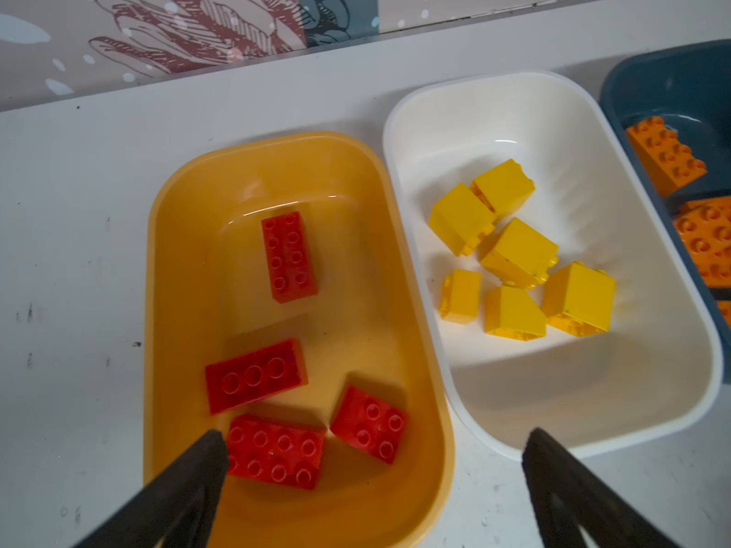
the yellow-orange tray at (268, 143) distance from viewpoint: 23 cm
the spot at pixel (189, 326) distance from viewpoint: 22 cm
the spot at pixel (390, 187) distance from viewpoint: 21 cm
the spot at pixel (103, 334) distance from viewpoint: 25 cm
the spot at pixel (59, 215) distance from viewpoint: 28 cm
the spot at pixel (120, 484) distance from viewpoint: 22 cm
